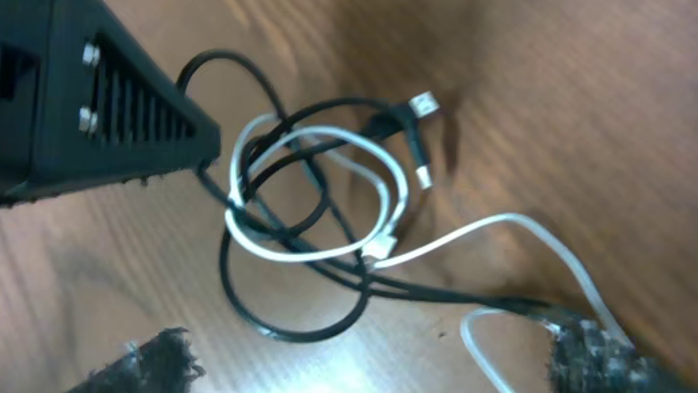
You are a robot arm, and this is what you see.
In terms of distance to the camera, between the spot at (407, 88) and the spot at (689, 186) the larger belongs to the spot at (407, 88).
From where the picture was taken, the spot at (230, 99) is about 32.6 centimeters away.
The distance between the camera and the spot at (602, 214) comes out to 24.2 centimeters.
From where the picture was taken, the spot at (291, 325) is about 26.9 centimeters away.
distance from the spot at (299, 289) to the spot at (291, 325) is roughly 2.3 centimeters
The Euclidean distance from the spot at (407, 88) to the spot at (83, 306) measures 27.1 centimeters.
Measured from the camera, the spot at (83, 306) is 31.0 centimeters away.
